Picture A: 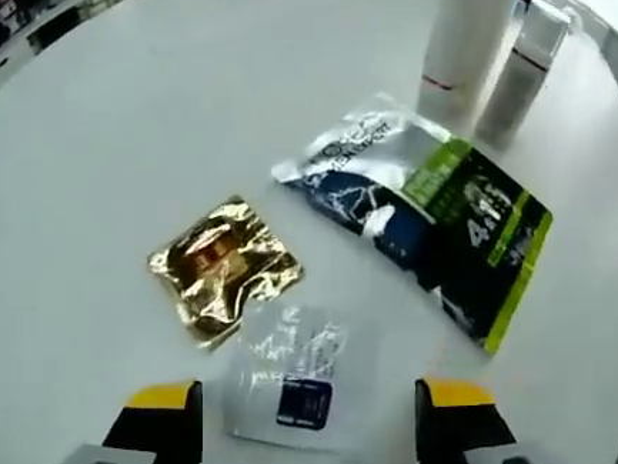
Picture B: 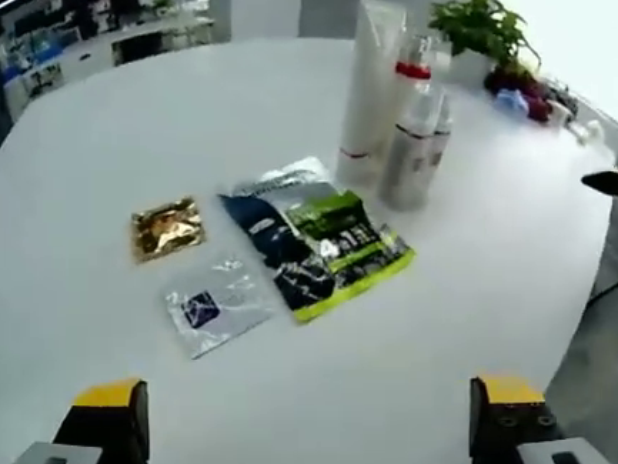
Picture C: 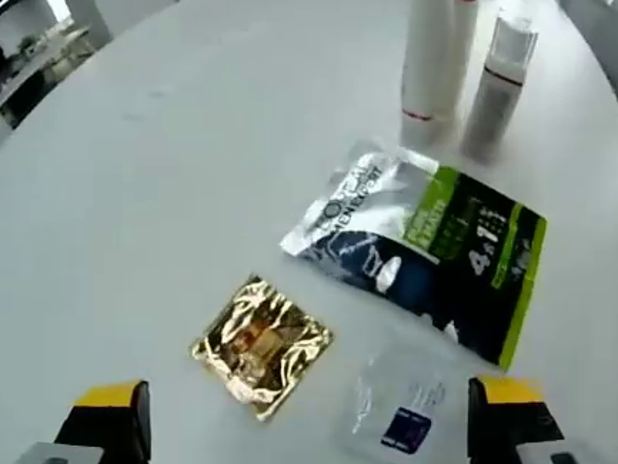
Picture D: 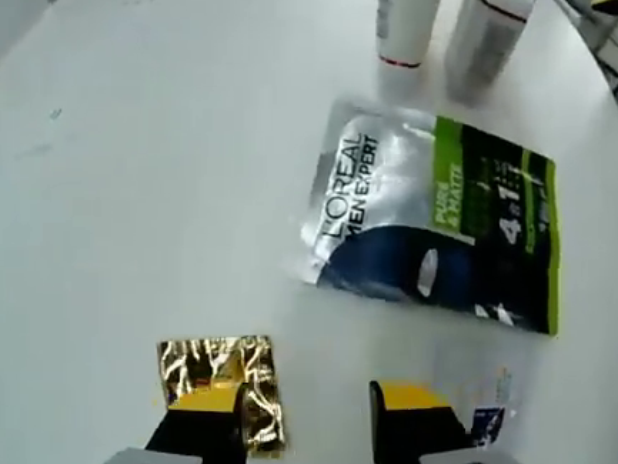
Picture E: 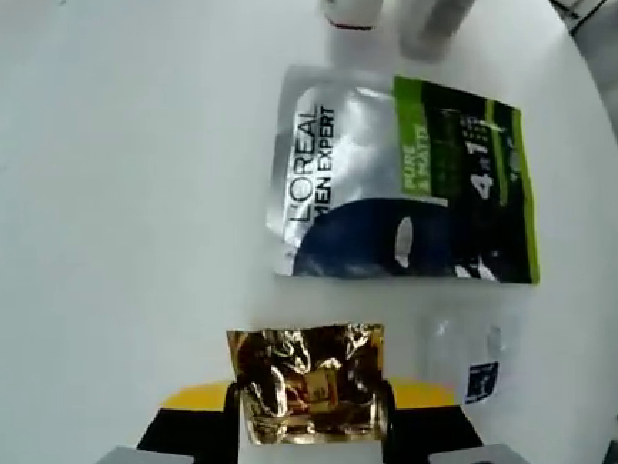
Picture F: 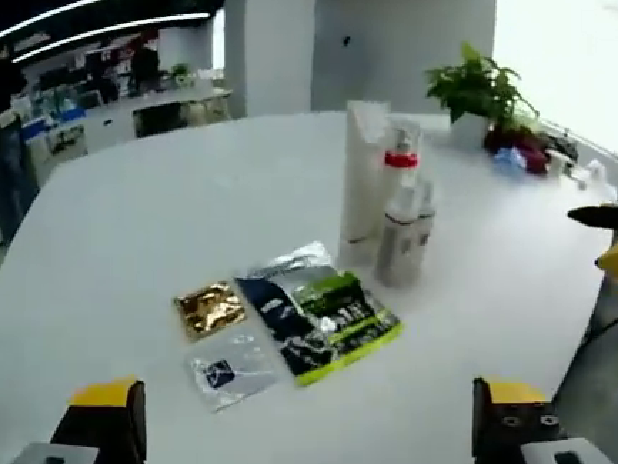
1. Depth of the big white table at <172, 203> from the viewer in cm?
I'd say 48.0 cm.
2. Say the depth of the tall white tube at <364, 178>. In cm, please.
It's roughly 30.1 cm from the lens.
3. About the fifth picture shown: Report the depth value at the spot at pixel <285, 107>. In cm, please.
Somewhere near 15.5 cm.
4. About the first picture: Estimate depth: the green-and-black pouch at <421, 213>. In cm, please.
It's about 16.0 cm away.
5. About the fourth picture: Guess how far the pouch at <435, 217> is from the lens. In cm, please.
That's 15.0 cm.
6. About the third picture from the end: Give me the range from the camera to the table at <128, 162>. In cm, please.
About 17.7 cm.
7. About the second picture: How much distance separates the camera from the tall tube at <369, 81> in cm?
Maybe 23.5 cm.
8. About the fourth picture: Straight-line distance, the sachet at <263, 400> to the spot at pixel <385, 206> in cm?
It's about 11.5 cm.
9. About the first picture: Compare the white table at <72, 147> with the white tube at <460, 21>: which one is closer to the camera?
The white tube, by the look of it.
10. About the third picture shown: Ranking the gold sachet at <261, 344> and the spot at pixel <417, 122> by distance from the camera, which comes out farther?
Farther: the spot at pixel <417, 122>
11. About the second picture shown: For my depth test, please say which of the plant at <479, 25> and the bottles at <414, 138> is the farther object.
The plant, by depth.
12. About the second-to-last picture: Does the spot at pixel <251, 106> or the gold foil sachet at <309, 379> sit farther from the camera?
The spot at pixel <251, 106>, by depth.
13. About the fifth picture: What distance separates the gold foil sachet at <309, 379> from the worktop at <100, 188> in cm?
~15.4 cm
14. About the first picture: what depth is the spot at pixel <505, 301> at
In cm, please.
It's 13.7 cm away.
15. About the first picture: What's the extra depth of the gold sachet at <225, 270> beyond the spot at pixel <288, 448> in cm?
4.1 cm behind.
